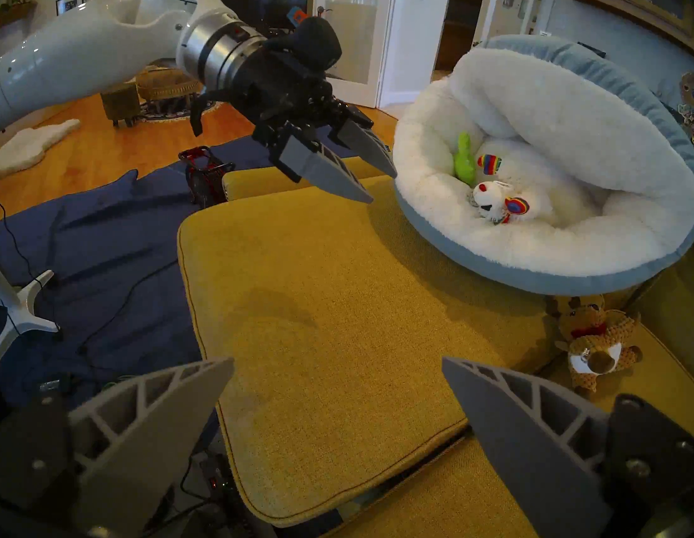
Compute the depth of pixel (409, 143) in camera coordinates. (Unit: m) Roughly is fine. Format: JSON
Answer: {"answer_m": 0.57}
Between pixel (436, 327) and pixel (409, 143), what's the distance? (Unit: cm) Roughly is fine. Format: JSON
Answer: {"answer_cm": 35}
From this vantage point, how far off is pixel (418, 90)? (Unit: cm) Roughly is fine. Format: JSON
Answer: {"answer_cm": 352}
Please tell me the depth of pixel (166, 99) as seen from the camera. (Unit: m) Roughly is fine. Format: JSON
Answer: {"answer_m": 2.80}
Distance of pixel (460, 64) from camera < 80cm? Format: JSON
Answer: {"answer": true}
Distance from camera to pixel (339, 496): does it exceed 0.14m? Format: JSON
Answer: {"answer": true}
